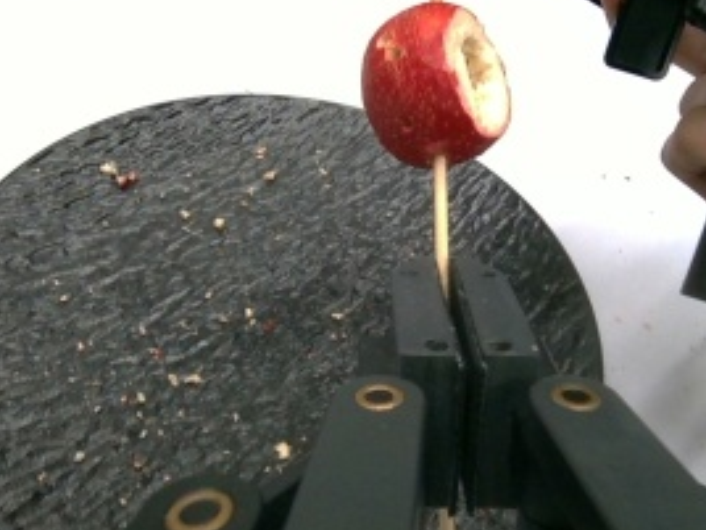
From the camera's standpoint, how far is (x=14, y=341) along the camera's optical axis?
16.3 centimetres

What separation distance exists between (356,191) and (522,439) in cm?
17.7

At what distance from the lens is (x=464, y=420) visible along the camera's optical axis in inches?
3.21

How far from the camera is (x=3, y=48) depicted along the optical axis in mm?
284

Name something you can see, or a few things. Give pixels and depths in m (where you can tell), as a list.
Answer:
- skewer [438,222]
- dark round plate [90,354]: 0.169 m

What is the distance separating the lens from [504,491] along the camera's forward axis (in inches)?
3.09

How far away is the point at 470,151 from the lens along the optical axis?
3.97 inches

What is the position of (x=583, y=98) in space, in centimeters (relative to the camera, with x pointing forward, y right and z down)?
(35.8, 14.7, -10.6)

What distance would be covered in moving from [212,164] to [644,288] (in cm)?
19.3

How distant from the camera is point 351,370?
7.23 inches

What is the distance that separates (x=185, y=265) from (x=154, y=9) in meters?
0.206

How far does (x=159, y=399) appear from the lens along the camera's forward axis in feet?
0.539

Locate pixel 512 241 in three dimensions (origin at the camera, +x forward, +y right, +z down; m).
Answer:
(0.225, 0.064, -0.009)

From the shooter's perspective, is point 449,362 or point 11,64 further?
point 11,64

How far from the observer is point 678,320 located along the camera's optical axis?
0.237 m

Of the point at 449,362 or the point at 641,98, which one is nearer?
the point at 449,362

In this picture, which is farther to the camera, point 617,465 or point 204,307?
point 204,307

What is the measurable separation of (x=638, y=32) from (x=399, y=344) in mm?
137
